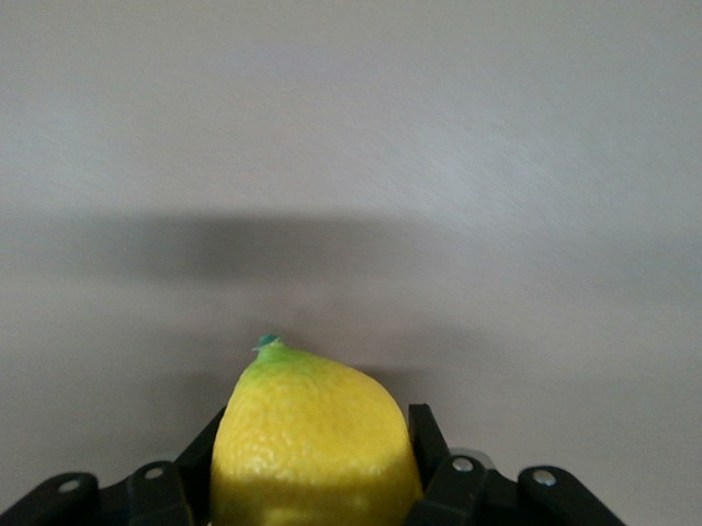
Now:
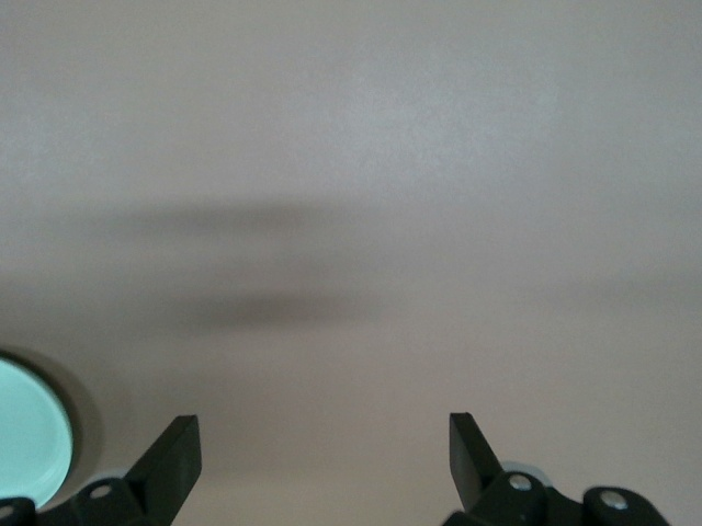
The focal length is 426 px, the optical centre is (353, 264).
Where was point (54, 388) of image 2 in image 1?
out of view
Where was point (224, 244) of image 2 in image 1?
[160, 353]
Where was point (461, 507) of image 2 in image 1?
on the gripper
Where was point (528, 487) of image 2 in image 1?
on the gripper
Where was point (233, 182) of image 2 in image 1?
[189, 222]
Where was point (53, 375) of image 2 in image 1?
out of view
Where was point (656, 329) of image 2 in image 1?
out of view
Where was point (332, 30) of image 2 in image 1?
out of view
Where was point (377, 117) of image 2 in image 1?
[525, 103]
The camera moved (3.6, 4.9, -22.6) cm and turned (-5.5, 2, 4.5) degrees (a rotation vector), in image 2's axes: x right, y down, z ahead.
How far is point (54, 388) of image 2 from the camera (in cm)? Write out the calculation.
In image 1: out of view, so can't triangulate
Estimated depth: about 45.4 cm
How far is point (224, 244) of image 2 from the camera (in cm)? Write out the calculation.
In image 1: (160, 353)
Lens distortion: small
Corrected for the turn = (160, 353) rotated by (5.5, -2, -4.5) degrees = (151, 327)
Shift in y = 327 - 244 = 83 px
Pixels from centre = 327 - 264 = 63 px
Depth = (focal length * move down - pixels from centre * move ahead) / shift = (426 * 4.9 - 63 * (-22.6)) / 83 = (2087.4 - (-1423.8)) / 83 = 3511.2 / 83 = 42.3 cm
